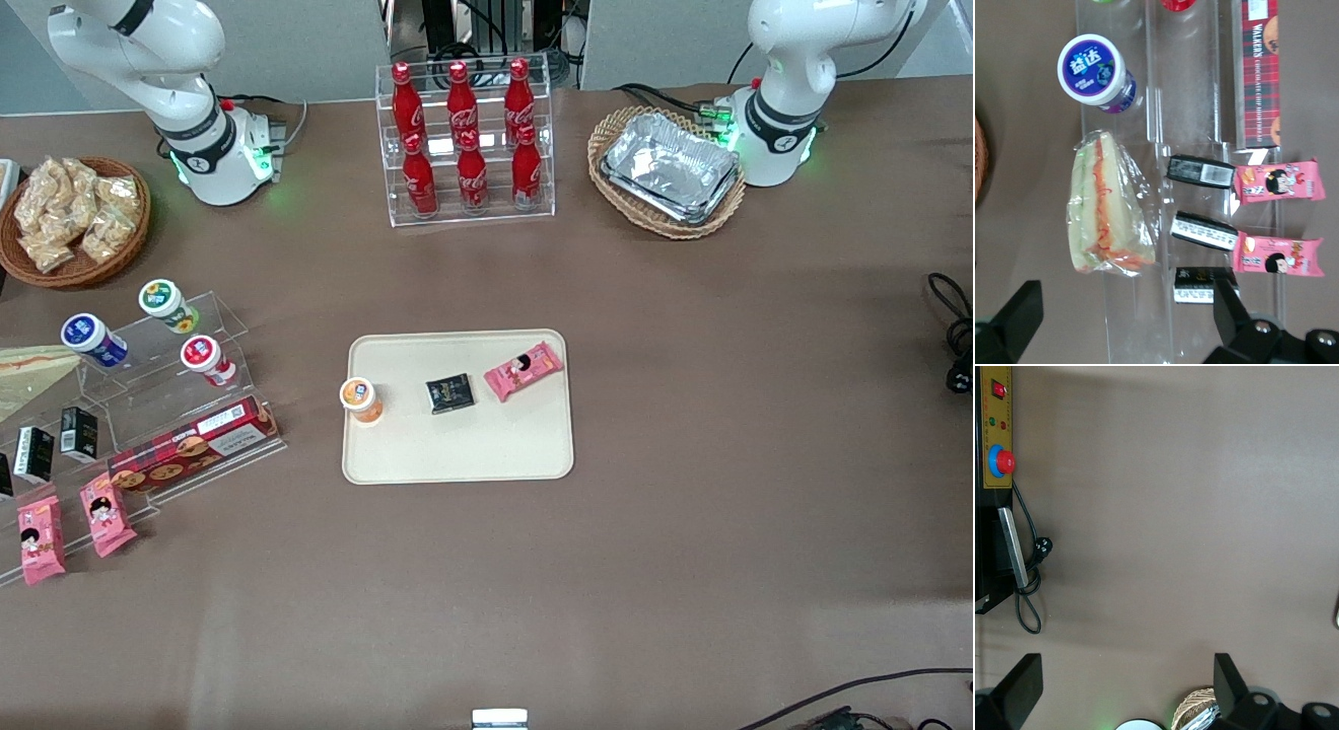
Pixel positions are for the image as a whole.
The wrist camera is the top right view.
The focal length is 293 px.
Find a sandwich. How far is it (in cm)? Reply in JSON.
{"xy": [1106, 205], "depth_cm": 25.1}
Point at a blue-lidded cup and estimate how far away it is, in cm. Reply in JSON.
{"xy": [1093, 72], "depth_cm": 23.6}
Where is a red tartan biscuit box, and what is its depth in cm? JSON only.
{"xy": [1255, 75], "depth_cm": 33.5}
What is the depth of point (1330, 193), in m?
0.444
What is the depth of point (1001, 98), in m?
0.493
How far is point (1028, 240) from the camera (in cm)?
50.9
